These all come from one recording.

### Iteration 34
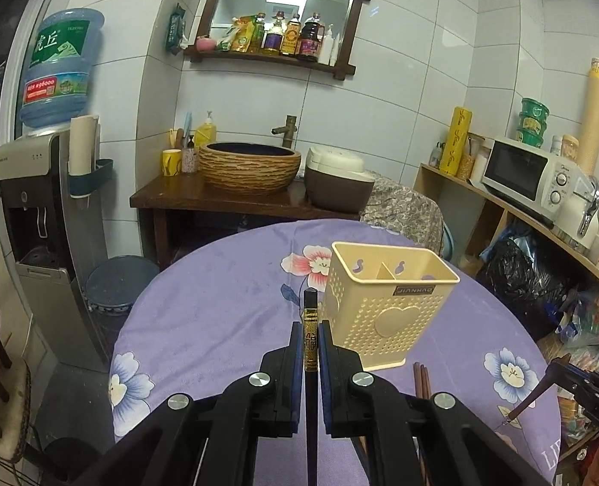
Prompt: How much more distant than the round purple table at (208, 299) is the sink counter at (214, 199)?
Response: 41.7 cm.

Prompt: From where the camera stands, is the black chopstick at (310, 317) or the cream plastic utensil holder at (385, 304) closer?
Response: The black chopstick.


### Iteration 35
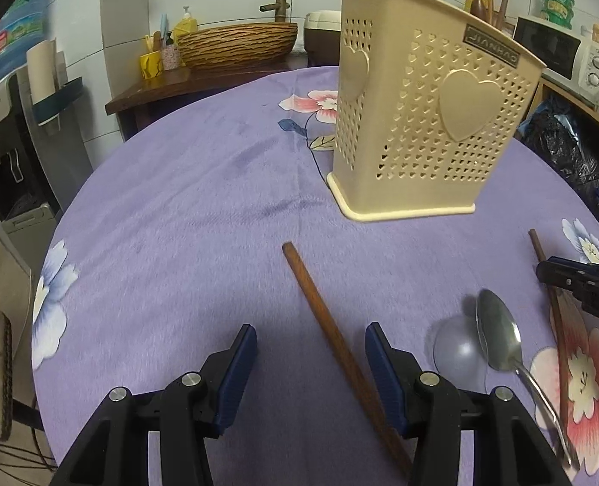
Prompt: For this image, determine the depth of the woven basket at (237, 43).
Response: 53.8 cm.

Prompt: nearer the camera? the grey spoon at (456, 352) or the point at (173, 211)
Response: The grey spoon at (456, 352).

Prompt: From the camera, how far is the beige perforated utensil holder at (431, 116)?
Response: 12.4 cm.

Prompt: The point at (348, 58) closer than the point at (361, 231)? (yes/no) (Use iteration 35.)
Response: Yes.

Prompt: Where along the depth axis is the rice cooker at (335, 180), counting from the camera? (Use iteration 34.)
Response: 78.6 cm.

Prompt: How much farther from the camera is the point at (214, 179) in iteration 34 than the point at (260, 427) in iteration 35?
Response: 74.0 cm.

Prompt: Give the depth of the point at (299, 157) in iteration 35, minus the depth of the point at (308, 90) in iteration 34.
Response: -83.4 cm.

